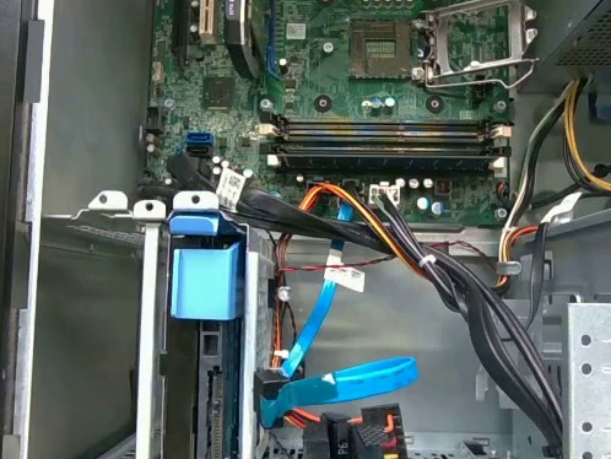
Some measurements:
Which is farther out, the surface at column 176, row 20 or the connector at pixel column 350, row 441? -> surface at column 176, row 20
